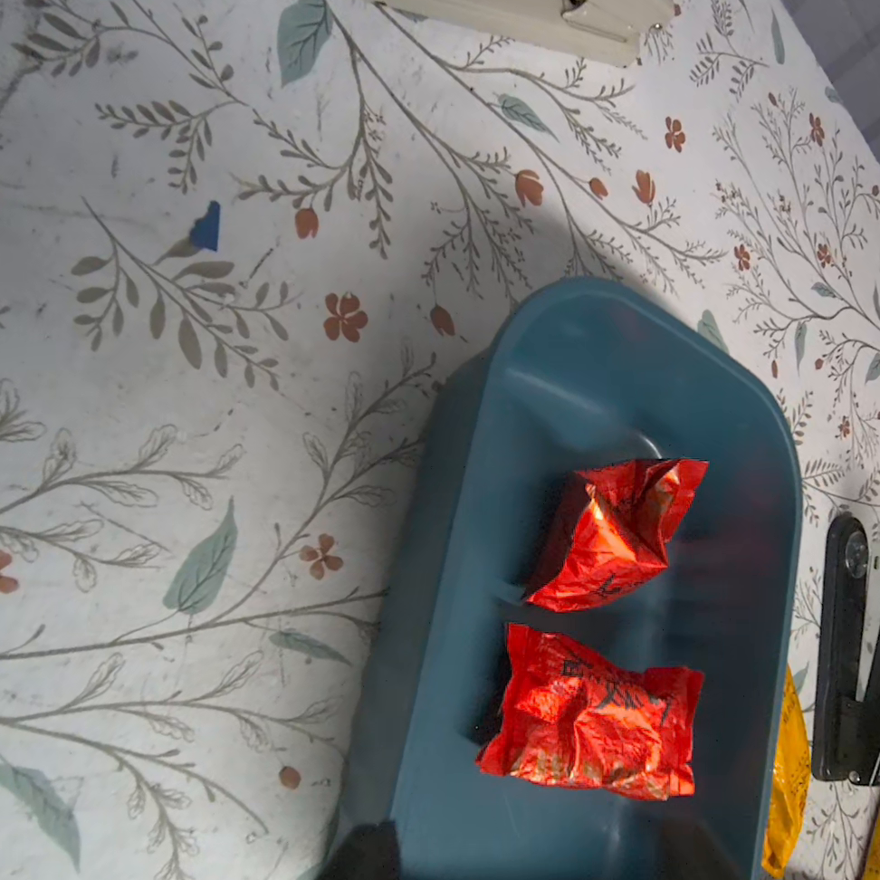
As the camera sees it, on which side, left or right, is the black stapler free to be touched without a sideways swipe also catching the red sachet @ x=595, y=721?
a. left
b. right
b. right
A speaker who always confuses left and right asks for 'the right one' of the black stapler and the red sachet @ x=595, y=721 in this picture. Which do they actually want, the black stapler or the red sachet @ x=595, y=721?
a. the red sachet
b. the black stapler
a. the red sachet
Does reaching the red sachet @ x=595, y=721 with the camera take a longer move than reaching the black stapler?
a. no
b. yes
a. no
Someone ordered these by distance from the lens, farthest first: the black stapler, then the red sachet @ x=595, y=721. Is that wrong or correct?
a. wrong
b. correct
b. correct
